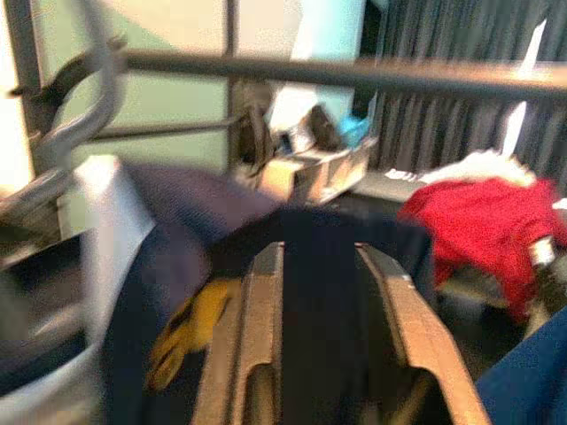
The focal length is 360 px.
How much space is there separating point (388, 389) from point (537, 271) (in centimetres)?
107.6

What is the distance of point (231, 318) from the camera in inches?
2.85

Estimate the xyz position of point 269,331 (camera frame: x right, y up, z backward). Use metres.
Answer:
(-0.002, -0.023, -0.068)

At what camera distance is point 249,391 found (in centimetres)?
6.1

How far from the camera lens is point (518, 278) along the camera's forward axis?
3.092 feet

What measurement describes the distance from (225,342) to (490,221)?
114.9 cm

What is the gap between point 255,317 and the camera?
7.1 cm

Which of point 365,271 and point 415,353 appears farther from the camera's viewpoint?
point 365,271

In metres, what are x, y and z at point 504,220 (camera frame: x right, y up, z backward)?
(0.641, -0.035, -1.028)

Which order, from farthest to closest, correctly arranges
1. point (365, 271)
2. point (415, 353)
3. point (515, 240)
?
point (515, 240)
point (365, 271)
point (415, 353)

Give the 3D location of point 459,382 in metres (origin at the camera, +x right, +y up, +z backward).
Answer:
(0.030, -0.029, -0.060)

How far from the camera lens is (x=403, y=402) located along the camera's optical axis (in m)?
0.066

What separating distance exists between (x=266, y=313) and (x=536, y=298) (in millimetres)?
1116

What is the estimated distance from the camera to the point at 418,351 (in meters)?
0.065

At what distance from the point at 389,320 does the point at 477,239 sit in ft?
3.564

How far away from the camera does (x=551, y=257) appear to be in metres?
0.919

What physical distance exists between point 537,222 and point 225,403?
1.169 metres

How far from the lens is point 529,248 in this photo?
961mm

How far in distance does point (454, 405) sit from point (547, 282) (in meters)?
1.059

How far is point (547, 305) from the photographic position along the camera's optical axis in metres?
0.883

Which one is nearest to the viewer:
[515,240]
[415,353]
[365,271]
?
[415,353]
